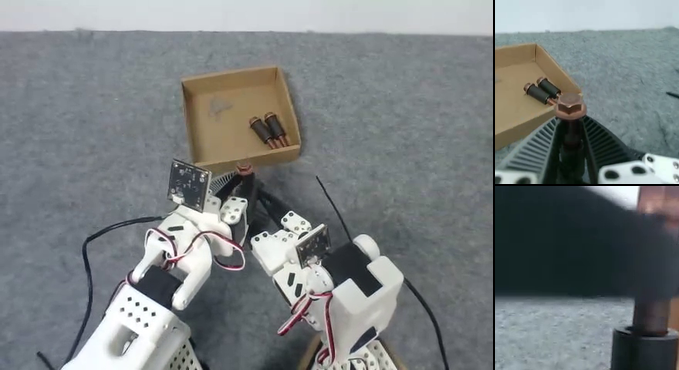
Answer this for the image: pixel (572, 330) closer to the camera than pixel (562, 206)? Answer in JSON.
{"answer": false}
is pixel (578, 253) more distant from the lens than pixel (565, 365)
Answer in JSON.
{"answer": false}
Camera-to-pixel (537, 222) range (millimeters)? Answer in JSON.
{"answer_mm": 72}
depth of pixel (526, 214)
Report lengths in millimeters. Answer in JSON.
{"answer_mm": 70}
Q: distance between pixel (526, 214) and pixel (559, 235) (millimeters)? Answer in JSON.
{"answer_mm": 7}
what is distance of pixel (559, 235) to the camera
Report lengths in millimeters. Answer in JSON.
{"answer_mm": 75}
